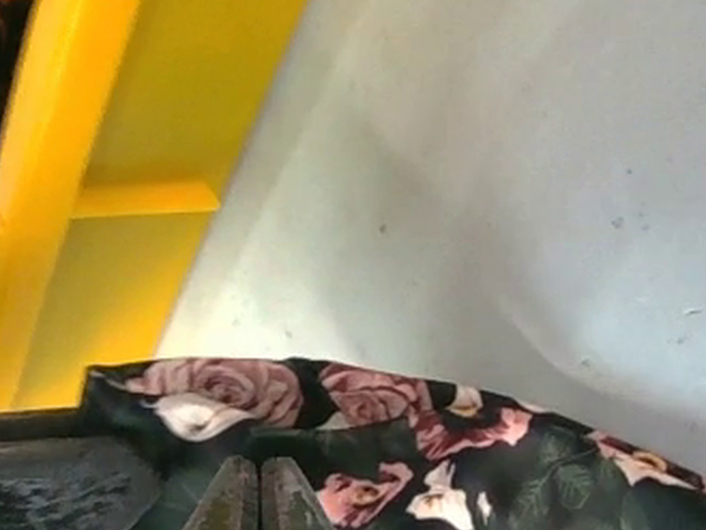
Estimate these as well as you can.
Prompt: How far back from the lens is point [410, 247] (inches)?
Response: 7.1 inches

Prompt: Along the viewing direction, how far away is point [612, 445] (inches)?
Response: 5.8 inches

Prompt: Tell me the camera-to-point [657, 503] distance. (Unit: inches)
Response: 5.4 inches

